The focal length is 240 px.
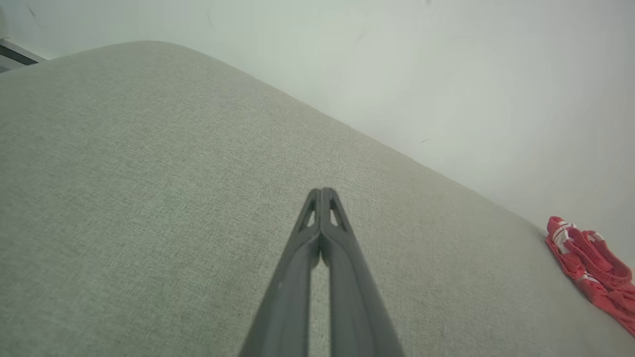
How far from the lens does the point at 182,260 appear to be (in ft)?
0.562

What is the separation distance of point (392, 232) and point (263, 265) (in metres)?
0.154

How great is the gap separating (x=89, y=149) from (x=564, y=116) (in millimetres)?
883

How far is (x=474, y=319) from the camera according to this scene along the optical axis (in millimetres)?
245

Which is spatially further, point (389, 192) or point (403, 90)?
point (403, 90)

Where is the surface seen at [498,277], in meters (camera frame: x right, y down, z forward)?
(0.235, 0.116, 0.310)

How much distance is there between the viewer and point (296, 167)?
0.934 feet

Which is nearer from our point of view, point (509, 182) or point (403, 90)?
point (403, 90)

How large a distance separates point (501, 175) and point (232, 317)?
0.775 metres

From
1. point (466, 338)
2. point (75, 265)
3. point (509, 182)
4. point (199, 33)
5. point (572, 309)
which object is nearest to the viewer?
point (75, 265)

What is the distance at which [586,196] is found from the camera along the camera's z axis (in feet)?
2.219

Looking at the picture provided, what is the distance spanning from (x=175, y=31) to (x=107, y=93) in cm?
41.7

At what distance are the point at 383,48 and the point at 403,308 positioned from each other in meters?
0.524

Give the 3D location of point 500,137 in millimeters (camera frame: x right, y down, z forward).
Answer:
(465, -133, 609)

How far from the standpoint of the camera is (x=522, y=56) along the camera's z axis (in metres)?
0.504

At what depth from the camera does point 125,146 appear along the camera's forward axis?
21.1 cm

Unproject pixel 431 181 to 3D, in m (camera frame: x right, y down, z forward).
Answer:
(0.205, -0.013, 0.438)

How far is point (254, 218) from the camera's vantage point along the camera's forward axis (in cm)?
21.5

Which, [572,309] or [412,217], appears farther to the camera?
[572,309]

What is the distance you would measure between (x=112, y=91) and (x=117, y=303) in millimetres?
234

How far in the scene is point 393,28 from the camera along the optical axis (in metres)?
0.504

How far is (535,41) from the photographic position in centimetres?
48.7

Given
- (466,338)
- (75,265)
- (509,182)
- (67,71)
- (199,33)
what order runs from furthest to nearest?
(509,182), (199,33), (67,71), (466,338), (75,265)
